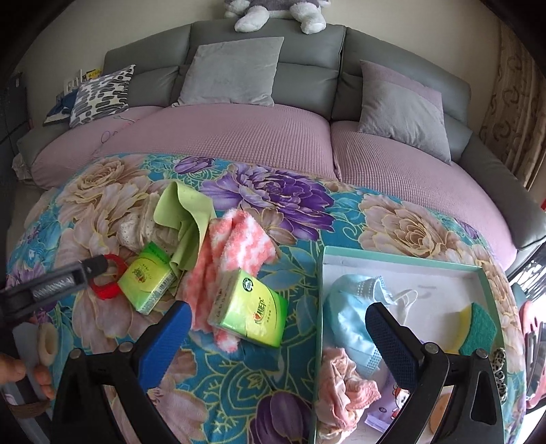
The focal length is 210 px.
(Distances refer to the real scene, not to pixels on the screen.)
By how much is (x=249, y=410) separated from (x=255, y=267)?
0.14 m

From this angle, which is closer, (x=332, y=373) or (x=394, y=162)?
(x=332, y=373)

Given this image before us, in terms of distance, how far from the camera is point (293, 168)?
39.4 centimetres

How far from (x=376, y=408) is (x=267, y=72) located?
0.93m

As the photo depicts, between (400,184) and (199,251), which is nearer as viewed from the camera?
(199,251)

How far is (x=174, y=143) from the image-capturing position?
41.4 cm

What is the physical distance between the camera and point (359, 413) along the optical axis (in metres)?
0.11

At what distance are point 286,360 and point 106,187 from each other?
0.40 m

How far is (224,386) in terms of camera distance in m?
0.15

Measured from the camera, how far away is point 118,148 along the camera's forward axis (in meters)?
0.41

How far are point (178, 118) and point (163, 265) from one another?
569mm

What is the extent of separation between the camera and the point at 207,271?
0.18m

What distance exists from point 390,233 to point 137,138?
0.64 meters

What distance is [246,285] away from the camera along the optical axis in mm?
155

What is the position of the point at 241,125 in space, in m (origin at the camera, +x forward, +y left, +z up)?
(0.487, 0.094, 0.304)

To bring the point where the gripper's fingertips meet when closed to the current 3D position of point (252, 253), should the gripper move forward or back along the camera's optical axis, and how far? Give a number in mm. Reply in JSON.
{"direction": "forward", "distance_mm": 67}

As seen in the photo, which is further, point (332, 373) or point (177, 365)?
point (177, 365)

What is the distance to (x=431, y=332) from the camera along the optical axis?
18.2 cm

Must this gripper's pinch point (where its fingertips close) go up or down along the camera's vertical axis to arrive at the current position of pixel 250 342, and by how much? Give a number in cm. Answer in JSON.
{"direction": "down", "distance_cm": 5.5}

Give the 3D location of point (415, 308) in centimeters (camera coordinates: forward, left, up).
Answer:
(20.1, -16.5, -8.1)

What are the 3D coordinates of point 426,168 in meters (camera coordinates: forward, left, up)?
(0.476, -0.439, 0.214)

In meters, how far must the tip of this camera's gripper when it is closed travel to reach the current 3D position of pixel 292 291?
0.09

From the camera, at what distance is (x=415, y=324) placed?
0.19 meters

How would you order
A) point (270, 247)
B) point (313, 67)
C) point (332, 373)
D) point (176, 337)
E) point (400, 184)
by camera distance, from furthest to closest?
point (313, 67) → point (400, 184) → point (270, 247) → point (332, 373) → point (176, 337)

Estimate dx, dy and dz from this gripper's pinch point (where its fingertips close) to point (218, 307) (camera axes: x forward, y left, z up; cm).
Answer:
(1.3, 4.3, -1.1)

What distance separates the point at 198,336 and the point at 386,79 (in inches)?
36.70

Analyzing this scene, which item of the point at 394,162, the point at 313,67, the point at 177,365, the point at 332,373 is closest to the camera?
the point at 332,373
